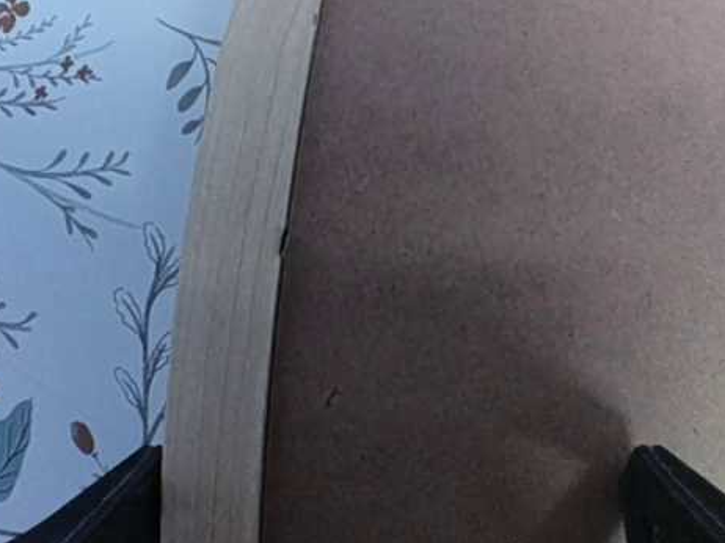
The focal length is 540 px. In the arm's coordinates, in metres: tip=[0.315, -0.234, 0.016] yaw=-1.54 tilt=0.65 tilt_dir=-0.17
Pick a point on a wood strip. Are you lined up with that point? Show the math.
Wood strip: at (218, 389)
Going straight down, the gripper lands at: (397, 475)
Error right in the picture ≈ -0.033 m
Error up in the picture ≈ 0.019 m
Picture right, in the arm's axes = (cos(yaw), sin(yaw)) = (cos(-1.54), sin(-1.54)) = (0.031, -1.000)
Picture up, in the arm's axes = (-sin(yaw), cos(yaw)) = (1.000, 0.031)
Move = error right × picture right + error up × picture up = -0.033 × (0.031, -1.000) + 0.019 × (1.000, 0.031) = (0.018, 0.034) m
Goal = tip + move = (0.315, -0.234) + (0.018, 0.034) = (0.333, -0.200) m
Length of the move = √(0.018² + 0.034²) = 0.038 m
Lined up (within 0.02 m)? 0.038 ≥ 0.02, so no
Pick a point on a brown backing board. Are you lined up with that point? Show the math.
Brown backing board: at (601, 198)
Going straight down, the gripper lands at: (397, 475)
Error right in the picture ≈ 0.048 m
Error up in the picture ≈ 0.059 m
Picture right, in the arm's axes = (cos(yaw), sin(yaw)) = (cos(-1.54), sin(-1.54)) = (0.031, -1.000)
Picture up, in the arm's axes = (-sin(yaw), cos(yaw)) = (1.000, 0.031)
Move = error right × picture right + error up × picture up = 0.048 × (0.031, -1.000) + 0.059 × (1.000, 0.031) = (0.060, -0.046) m
Goal = tip + move = (0.315, -0.234) + (0.060, -0.046) = (0.375, -0.280) m
Length of the move = √(0.060² + (-0.046)²) = 0.076 m
Lined up (within 0.02 m)? 0.076 ≥ 0.02, so no
